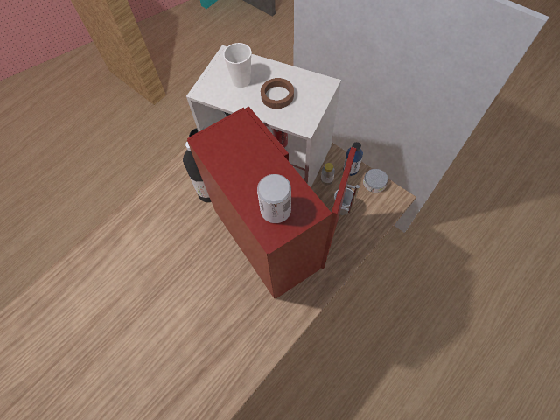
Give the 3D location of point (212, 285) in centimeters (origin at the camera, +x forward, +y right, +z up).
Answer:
(131.6, -23.0, -25.7)

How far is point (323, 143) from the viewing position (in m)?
1.365

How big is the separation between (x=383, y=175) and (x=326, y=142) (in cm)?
24.0

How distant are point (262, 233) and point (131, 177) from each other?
6.158 feet

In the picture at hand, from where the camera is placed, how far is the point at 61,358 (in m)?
1.221

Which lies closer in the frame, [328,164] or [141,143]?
[328,164]

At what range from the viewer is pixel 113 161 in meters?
2.585

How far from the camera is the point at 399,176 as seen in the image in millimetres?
1948

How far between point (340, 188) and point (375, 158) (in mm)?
1077

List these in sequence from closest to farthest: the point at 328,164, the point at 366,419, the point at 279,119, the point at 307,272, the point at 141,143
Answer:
1. the point at 279,119
2. the point at 307,272
3. the point at 328,164
4. the point at 366,419
5. the point at 141,143

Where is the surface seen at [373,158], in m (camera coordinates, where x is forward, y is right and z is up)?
(1.990, 0.464, 0.256)

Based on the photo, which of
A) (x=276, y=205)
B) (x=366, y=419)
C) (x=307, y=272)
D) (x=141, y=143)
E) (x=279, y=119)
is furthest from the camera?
(x=141, y=143)

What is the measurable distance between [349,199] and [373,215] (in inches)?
4.18

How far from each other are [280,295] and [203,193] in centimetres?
45.0

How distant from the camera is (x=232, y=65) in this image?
113.8 cm

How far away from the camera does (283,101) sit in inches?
46.18

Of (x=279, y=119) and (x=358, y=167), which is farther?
(x=358, y=167)

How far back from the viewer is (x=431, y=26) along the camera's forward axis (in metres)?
1.266

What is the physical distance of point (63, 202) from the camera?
245.5 cm

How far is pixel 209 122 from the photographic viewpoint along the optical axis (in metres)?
1.391

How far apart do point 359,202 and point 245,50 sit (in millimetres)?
655

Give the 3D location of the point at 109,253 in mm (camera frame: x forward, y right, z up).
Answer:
(1376, -613, -156)
